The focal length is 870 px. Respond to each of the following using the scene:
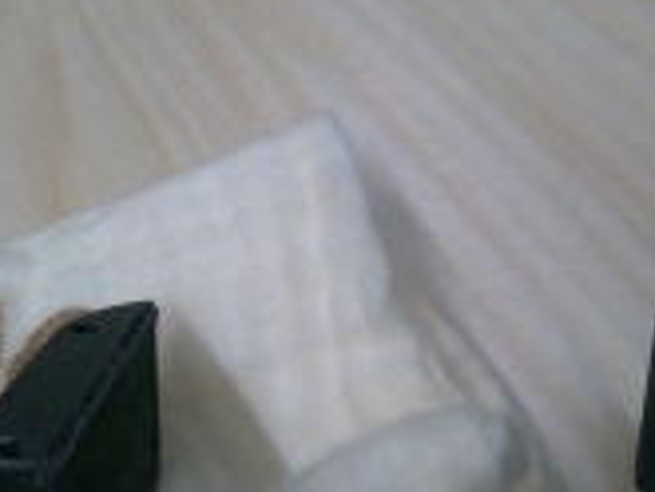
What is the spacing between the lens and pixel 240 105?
14.3 cm

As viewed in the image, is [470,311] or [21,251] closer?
[21,251]

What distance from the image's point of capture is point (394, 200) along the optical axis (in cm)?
13.2

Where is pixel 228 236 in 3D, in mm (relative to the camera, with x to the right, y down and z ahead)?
(-11, -1, 99)

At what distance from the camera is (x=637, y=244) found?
12.6 centimetres

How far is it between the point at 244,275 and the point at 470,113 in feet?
0.195

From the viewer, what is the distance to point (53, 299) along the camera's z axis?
9.6 centimetres

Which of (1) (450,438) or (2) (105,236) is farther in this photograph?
(2) (105,236)

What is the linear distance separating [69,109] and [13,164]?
0.013 metres

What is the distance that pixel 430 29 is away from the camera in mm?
149

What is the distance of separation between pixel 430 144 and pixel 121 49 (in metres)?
0.057

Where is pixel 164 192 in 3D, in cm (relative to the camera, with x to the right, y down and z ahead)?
(-2.0, -0.6, 10.5)

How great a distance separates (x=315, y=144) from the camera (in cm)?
10.2

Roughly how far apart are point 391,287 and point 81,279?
0.035m

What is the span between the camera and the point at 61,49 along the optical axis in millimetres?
152

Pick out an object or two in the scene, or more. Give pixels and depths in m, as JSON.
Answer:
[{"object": "cloth", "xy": [311, 422], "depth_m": 0.087}]

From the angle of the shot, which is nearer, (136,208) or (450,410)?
(450,410)

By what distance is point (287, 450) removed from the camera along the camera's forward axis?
0.086 metres
